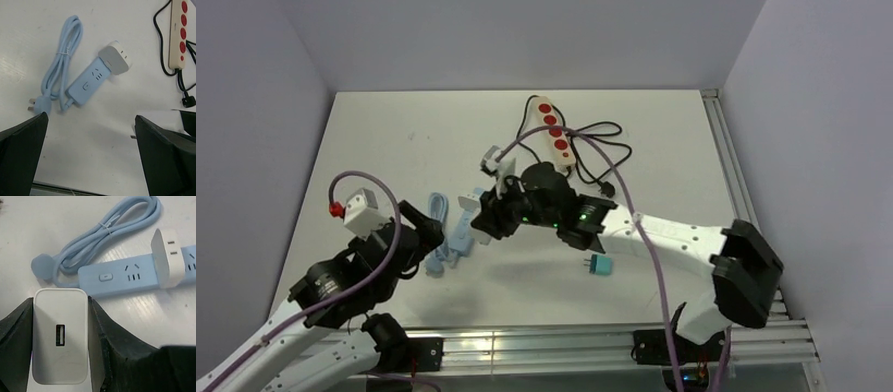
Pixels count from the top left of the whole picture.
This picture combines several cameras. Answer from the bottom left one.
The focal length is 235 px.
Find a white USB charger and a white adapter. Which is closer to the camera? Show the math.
White USB charger: at (59, 339), depth ≈ 13.4 cm
White adapter: at (167, 255), depth ≈ 24.9 cm
Compare the depths: 13.4 < 24.9
Answer: white USB charger
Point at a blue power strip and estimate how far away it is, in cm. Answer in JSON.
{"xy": [142, 271], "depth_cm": 30.9}
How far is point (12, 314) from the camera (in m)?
0.115
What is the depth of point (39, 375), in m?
0.129
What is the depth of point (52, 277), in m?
0.341
